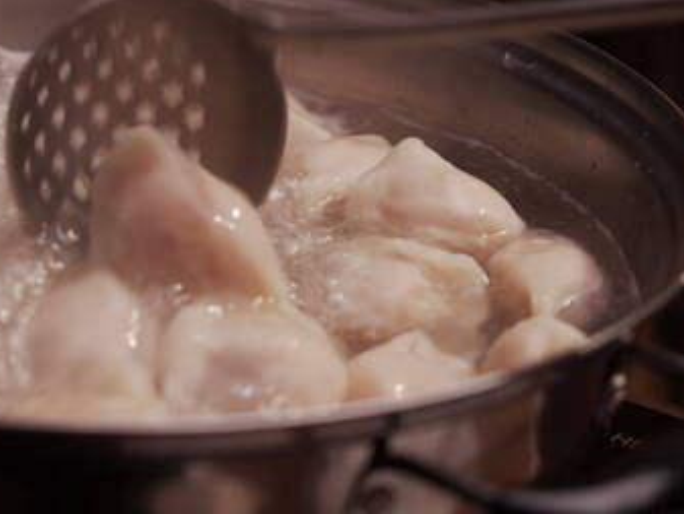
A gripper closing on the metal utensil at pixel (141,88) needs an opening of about 9.6 cm.
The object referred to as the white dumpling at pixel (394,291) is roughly 6.5 cm long.
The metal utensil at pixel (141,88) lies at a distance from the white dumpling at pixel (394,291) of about 11.3 cm.
